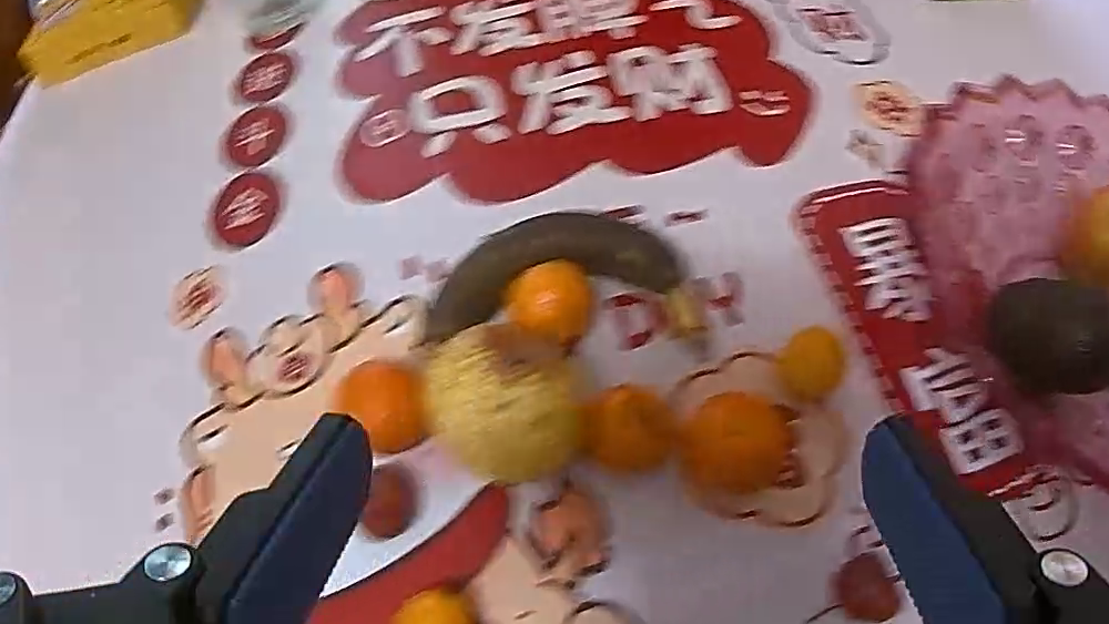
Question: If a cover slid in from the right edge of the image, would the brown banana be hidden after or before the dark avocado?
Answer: after

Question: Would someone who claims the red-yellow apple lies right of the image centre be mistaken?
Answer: no

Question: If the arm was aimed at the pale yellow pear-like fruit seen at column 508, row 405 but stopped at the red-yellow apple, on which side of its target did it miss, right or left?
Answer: right

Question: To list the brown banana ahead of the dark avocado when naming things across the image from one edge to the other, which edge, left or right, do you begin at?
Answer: left

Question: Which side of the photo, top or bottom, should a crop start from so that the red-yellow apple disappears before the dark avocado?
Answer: top

